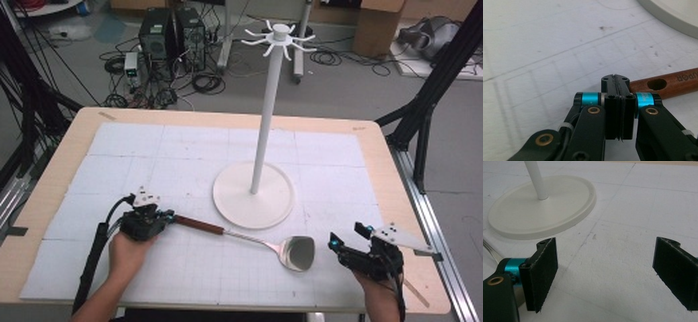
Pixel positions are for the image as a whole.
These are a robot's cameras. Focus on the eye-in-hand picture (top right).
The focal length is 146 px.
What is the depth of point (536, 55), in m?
0.128
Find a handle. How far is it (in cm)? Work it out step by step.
Position in the image: (692, 78)
Edge pixels: (685, 70), (689, 92)
Size in pixels = sqrt((689 - 685)**2 + (92 - 70)**2) = 22 px
True size ~ 1.7 cm
Distance from the camera = focal length * true size / size in pixels = 146 * 1.7 / 22 = 11.3 cm
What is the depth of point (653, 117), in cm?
6.6
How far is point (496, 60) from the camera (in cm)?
12.2
